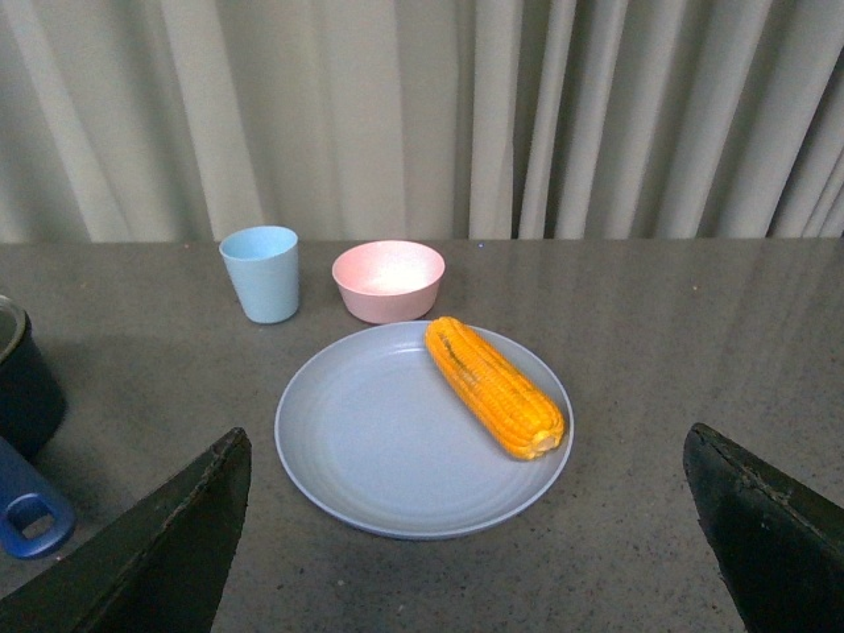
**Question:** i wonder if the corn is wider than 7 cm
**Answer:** No

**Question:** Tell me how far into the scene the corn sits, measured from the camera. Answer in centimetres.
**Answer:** 37.2 cm

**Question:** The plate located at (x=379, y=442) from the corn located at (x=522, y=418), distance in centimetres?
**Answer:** 11.3 cm

